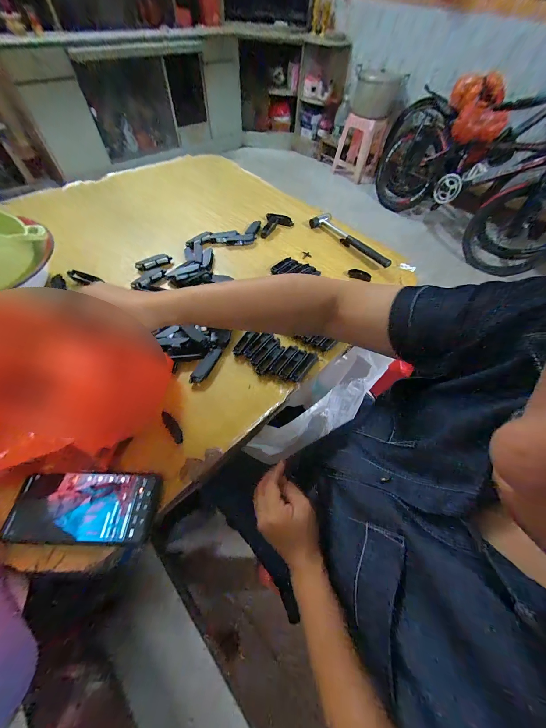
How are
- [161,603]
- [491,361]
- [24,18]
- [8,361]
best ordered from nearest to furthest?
[491,361], [8,361], [161,603], [24,18]

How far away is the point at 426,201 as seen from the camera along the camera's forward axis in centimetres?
223.5

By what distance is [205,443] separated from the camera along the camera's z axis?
1.215 feet

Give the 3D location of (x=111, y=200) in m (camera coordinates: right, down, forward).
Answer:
(-0.454, -0.454, 0.710)

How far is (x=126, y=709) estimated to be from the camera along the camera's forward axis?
391 mm

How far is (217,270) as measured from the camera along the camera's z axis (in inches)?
22.26

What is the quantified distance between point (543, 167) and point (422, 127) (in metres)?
0.891

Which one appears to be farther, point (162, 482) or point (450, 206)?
point (450, 206)

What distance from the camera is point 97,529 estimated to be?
29.6cm

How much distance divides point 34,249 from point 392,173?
8.703 feet

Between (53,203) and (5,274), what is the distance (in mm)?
394

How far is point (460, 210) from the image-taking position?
6.981ft

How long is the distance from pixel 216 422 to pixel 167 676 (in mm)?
460

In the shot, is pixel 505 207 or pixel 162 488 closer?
pixel 162 488

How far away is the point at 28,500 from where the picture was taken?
30.9 cm

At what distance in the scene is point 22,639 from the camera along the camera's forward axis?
25.1 cm

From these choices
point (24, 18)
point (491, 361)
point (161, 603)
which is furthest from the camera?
point (24, 18)

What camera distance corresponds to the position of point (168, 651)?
45.3cm

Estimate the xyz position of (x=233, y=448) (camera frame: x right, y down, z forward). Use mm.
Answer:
(-59, 124, 371)

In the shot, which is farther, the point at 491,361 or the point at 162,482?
the point at 162,482

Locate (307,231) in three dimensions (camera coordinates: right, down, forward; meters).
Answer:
(0.088, -0.346, 0.670)

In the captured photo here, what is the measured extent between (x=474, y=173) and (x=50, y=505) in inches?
111.95

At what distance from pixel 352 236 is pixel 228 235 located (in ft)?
0.982
